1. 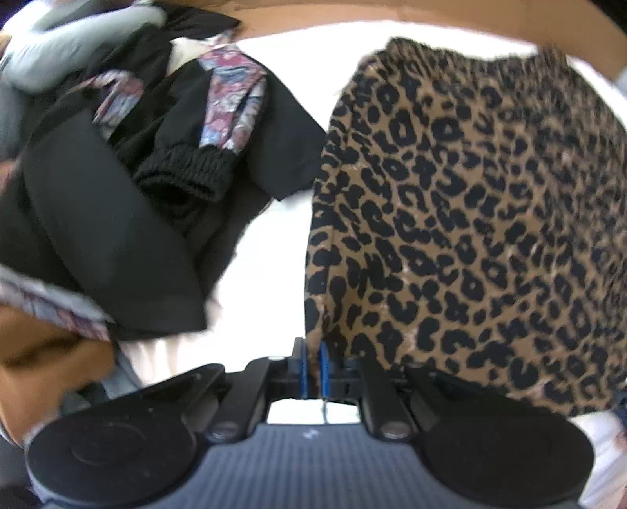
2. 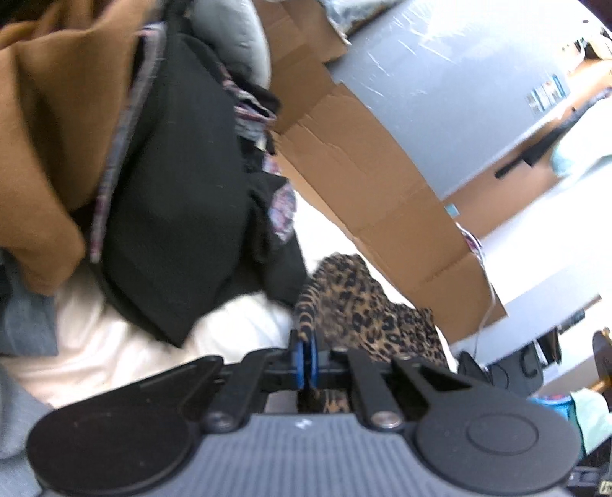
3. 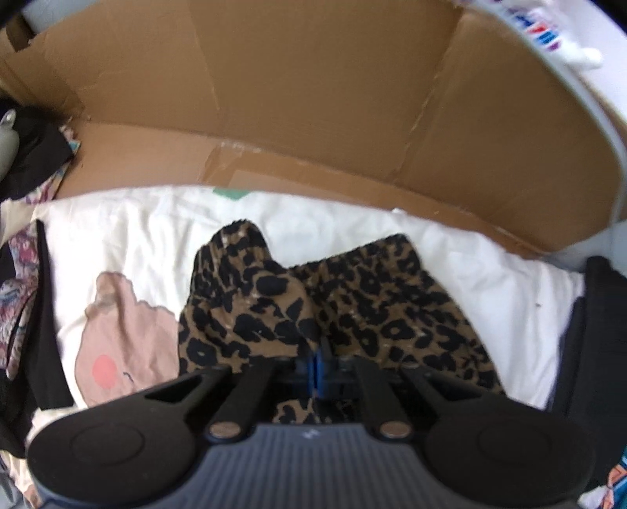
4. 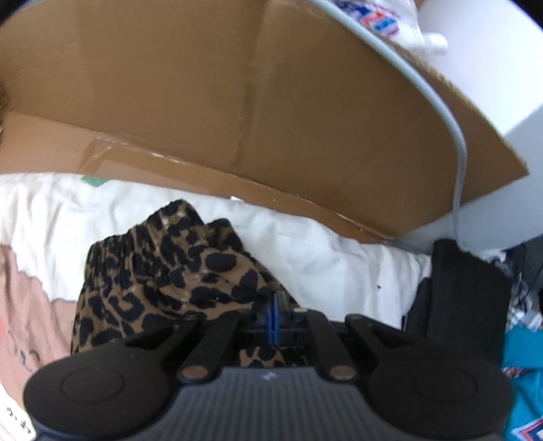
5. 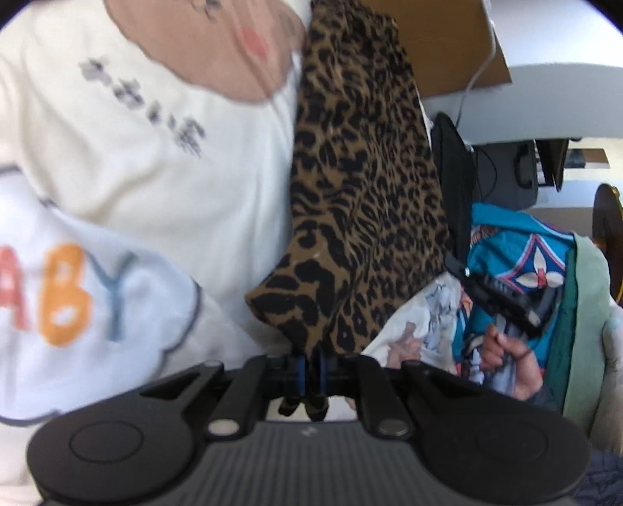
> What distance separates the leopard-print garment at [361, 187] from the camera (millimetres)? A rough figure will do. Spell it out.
Two hundred thirty-nine millimetres
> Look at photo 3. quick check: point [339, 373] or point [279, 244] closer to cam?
Point [339, 373]
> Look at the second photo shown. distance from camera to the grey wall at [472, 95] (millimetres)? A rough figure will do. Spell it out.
Five hundred thirteen millimetres
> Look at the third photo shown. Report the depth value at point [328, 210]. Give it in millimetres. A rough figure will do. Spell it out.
Two hundred ninety-two millimetres
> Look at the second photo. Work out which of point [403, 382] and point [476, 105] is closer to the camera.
Point [403, 382]
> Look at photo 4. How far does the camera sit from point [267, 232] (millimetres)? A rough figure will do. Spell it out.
Two hundred seventy millimetres
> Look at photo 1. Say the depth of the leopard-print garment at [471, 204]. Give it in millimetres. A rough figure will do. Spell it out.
One hundred ninety-three millimetres
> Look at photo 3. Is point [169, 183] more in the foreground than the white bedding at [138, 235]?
No
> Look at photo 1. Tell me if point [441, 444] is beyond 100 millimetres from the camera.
No
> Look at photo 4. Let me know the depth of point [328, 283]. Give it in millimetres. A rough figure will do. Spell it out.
Two hundred fifty-eight millimetres
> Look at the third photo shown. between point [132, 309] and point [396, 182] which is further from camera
Point [396, 182]
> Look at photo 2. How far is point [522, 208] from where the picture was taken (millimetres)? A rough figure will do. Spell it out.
Six hundred ten millimetres
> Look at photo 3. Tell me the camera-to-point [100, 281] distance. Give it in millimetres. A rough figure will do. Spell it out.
Two hundred sixty-four millimetres
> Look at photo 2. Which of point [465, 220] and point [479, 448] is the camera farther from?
Point [465, 220]
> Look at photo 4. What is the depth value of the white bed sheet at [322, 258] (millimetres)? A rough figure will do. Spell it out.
Two hundred sixty-five millimetres
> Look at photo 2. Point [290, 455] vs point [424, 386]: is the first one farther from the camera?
No
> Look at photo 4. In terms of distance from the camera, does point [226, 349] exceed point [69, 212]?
No
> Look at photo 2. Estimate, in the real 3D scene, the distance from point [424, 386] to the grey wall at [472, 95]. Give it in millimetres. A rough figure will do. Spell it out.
Seven hundred thirty-five millimetres
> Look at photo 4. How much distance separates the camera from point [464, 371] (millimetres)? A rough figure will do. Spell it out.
Forty-six millimetres
